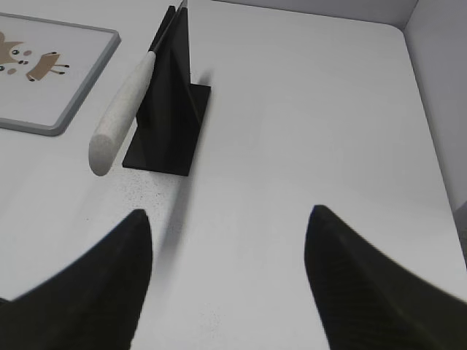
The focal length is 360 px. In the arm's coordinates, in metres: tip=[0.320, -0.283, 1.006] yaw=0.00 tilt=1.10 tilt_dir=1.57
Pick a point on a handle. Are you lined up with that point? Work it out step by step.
Handle: at (122, 112)
Going straight down, the gripper lands: below the picture
Offset right in the picture ≈ -0.080 m
Offset up in the picture ≈ 0.144 m
Picture right, in the arm's axes = (cos(yaw), sin(yaw)) = (cos(0.00), sin(0.00)) = (1.000, 0.000)
Picture up, in the arm's axes = (-sin(yaw), cos(yaw)) = (0.000, 1.000)
Move = offset right × picture right + offset up × picture up = -0.080 × (1.000, 0.000) + 0.144 × (0.000, 1.000) = (-0.080, 0.144) m
New position = tip + move = (0.320, -0.283) + (-0.080, 0.144) = (0.240, -0.139) m
Length of the move = √((-0.080)² + 0.144²) = 0.165 m
Lined up (within 0.02 m)? 0.165 ≥ 0.02, so no
